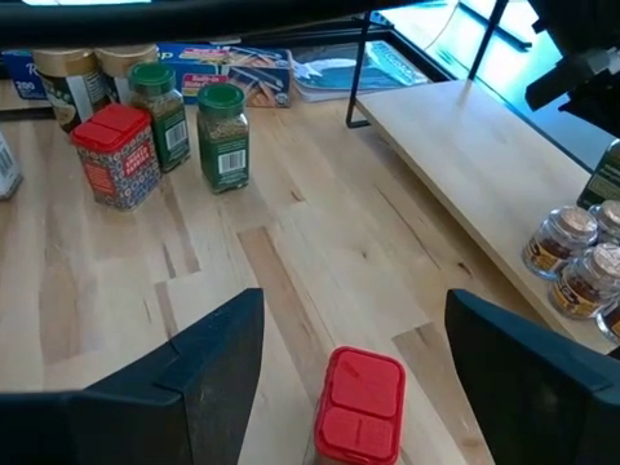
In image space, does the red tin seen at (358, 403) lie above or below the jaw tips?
In the picture, the red tin seen at (358, 403) is below the jaw tips.
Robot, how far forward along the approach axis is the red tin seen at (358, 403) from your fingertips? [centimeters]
About 9.6 centimeters, forward only.
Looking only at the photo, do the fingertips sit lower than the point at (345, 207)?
Yes.
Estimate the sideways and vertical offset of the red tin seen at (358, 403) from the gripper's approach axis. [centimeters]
The gripper should go 1.2 centimeters to the right and 12.1 centimeters down.
